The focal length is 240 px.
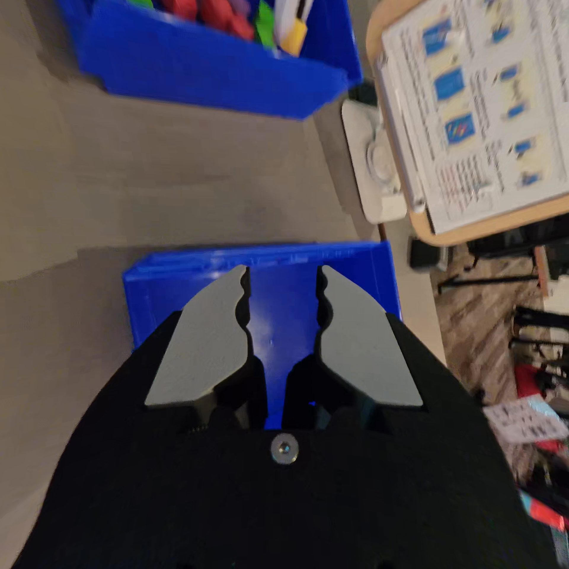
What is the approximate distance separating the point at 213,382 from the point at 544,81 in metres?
0.486

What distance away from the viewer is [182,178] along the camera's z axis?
0.873 ft

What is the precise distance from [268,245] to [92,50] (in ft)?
0.747

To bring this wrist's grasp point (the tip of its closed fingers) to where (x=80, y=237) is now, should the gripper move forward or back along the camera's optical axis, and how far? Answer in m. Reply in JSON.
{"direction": "forward", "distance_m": 0.067}

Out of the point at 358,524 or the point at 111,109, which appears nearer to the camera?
the point at 358,524

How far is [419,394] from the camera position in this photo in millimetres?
65

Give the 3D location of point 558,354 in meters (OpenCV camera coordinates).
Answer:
(4.350, 1.116, 3.786)

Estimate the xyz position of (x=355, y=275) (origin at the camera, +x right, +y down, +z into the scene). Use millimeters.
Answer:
(105, -14, 355)

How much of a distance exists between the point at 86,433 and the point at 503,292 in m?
4.588

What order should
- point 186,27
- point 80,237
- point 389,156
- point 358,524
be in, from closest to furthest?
point 358,524 → point 186,27 → point 80,237 → point 389,156

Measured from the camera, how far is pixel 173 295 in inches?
9.84

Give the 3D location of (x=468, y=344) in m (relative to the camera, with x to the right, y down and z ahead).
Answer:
(1.940, 0.634, 2.510)

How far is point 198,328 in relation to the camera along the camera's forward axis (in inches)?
3.34

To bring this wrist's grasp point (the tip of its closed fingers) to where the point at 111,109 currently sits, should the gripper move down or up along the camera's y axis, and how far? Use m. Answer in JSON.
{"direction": "up", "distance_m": 0.162}

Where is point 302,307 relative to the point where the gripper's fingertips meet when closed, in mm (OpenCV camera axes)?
(27, 41, 204)

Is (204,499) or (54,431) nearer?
(204,499)

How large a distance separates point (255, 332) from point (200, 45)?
280 millimetres

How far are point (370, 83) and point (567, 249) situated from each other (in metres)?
2.161

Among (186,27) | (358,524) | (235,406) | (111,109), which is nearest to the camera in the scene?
(358,524)

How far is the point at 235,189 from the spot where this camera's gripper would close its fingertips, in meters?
0.204

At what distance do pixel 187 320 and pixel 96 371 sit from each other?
18.9 cm

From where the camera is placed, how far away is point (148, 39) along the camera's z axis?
182 millimetres

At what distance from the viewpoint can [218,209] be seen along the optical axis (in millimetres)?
288

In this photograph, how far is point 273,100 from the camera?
30.4 cm

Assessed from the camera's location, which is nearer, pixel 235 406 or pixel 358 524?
pixel 358 524

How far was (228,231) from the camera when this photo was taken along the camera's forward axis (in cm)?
29.3

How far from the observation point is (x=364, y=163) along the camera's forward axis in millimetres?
461
